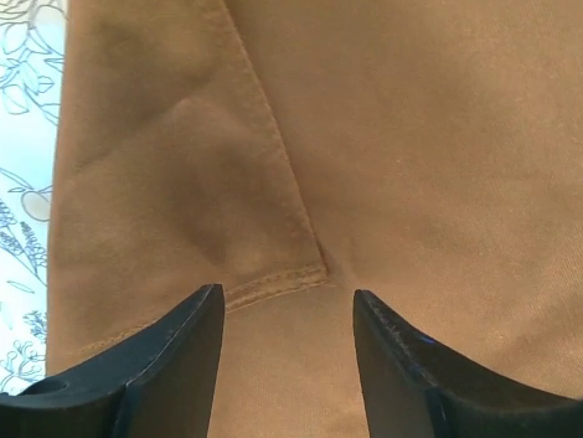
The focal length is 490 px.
What's the depth of pixel (199, 206) in this frame (mm)? Digits only.
=> 156
Depth of pixel (269, 200) from the viewer (mm)? Digits only.
=> 152
Guess how far pixel (419, 99) is from the lens. (Unit: mm) Digits only.
=> 132
In the actual world, pixel (402, 237) is how far from pixel (419, 99) (mm)? Digits only.
=> 42
What's the depth of pixel (35, 366) in this frame (mm)? Digits only.
=> 203
Please report the distance between the lens and pixel (287, 223). (Unit: mm) Digits only.
=> 155
Which is the more distant of pixel (402, 237) and pixel (488, 11)?
=> pixel (402, 237)
How far apart are pixel (35, 366) and pixel (287, 223) in real space, point to point (mm)? Digits only.
=> 133
